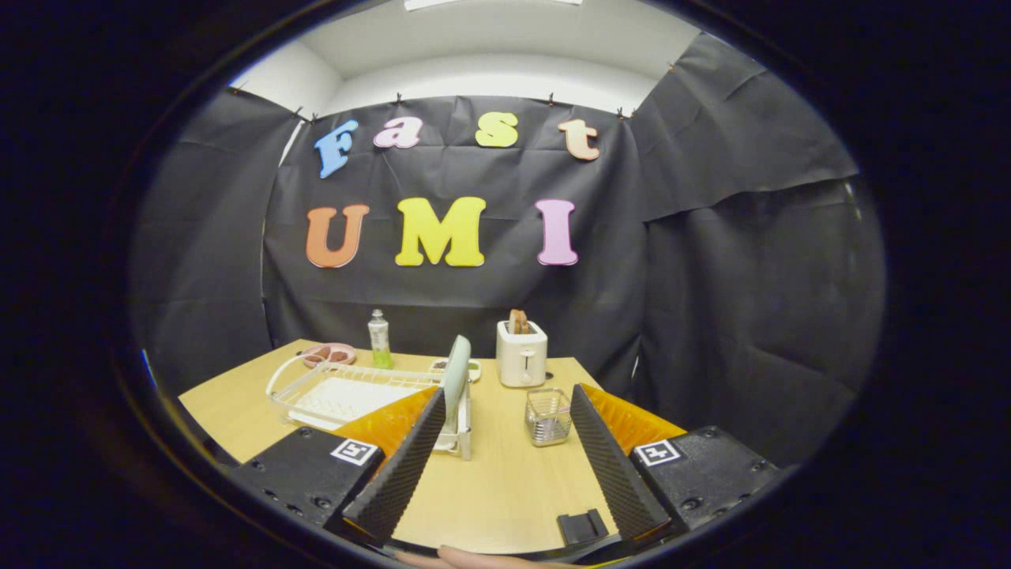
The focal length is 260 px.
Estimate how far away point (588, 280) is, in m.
1.039
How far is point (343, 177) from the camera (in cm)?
85.8
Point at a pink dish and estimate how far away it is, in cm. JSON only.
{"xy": [328, 352], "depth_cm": 70.7}
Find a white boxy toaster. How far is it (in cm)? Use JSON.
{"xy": [520, 352], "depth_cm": 64.1}
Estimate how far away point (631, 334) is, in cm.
104.8
